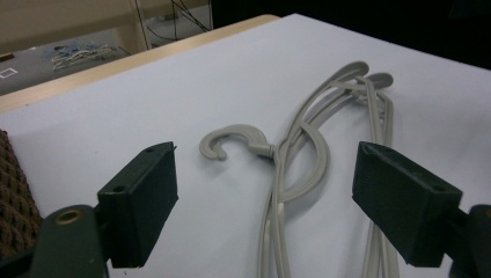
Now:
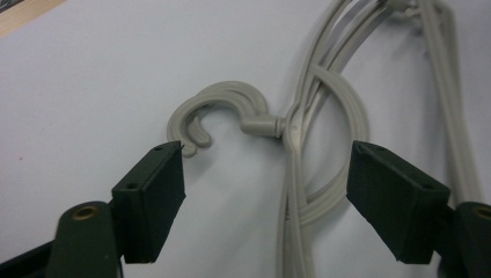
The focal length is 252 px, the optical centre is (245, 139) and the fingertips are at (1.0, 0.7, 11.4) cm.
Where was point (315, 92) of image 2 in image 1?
[298, 135]
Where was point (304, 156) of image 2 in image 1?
[287, 172]
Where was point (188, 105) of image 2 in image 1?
[213, 134]
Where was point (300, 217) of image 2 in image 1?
[278, 198]
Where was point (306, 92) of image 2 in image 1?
[292, 133]
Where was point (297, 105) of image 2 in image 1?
[285, 139]
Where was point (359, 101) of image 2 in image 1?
[326, 145]
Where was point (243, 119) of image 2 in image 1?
[249, 143]
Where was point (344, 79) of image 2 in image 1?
[319, 132]
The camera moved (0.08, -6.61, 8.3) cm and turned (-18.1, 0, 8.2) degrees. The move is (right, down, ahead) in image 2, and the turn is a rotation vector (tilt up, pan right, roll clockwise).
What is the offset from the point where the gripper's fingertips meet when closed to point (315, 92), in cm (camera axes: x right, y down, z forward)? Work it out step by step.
Same point in image 1: (298, 135)
Lens distortion: small
Without the rotation = (298, 135) rotated by (18.1, 0, -8.2) degrees = (294, 44)
Shift in y = 44 - 92 = -48 px
Pixels from centre = 44 - 139 = -95 px
Depth = (focal length * move down - pixels from centre * move ahead) / shift = (252 * (-6.61) - (-95) * 8.3) / (-48) = (-1665.72 - (-788.5)) / (-48) = -877.22 / (-48) = 18.3 cm
Right of the camera = (x - centre x) * depth / focal length = (315 - 245) * 18.3 / 252 = 5.1 cm
Down from the camera = (y - centre y) * depth / focal length = (92 - 139) * 18.3 / 252 = -3.4 cm
From the fingertips = (right, down, depth) - fingertips = (5.1, -3.4, 18.3) - (1.0, 0.7, 11.4) = (4.1, -4.1, 6.9) cm
If I closed now, would that point be between the fingertips? no
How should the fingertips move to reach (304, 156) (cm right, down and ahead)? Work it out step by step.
Same point in image 1: (287, 172)
Lens distortion: small
Without the rotation = (287, 172) rotated by (18.1, 0, -8.2) degrees = (286, 85)
Shift in y = 85 - 156 = -71 px
Pixels from centre = 85 - 139 = -54 px
Depth = (focal length * move down - pixels from centre * move ahead) / shift = (252 * (-6.61) - (-54) * 8.3) / (-71) = (-1665.72 - (-448.2)) / (-71) = -1217.52 / (-71) = 17.1 cm
Right of the camera = (x - centre x) * depth / focal length = (304 - 245) * 17.1 / 252 = 4.0 cm
Down from the camera = (y - centre y) * depth / focal length = (156 - 139) * 17.1 / 252 = 1.2 cm
From the fingertips = (right, down, depth) - fingertips = (4.0, 1.2, 17.1) - (1.0, 0.7, 11.4) = (3.0, 0.5, 5.7) cm
If I closed now, would that point be between the fingertips? no
